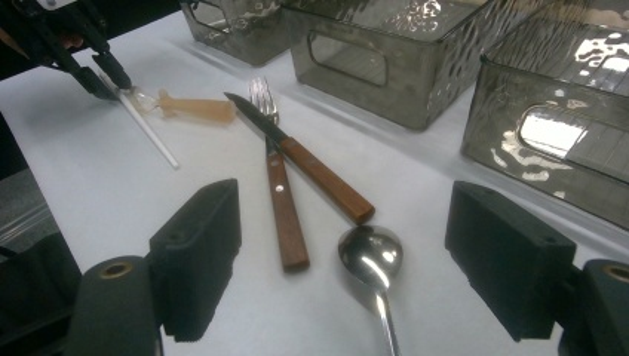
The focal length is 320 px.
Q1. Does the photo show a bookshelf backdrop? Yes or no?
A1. no

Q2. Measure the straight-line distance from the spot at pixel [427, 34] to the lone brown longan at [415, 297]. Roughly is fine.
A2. not visible

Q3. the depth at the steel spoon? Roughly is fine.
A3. 183 mm

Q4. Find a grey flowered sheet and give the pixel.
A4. not in this picture

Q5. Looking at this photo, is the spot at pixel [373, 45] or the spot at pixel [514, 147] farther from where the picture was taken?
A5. the spot at pixel [373, 45]

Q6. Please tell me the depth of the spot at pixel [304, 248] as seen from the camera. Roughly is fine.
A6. 192 mm

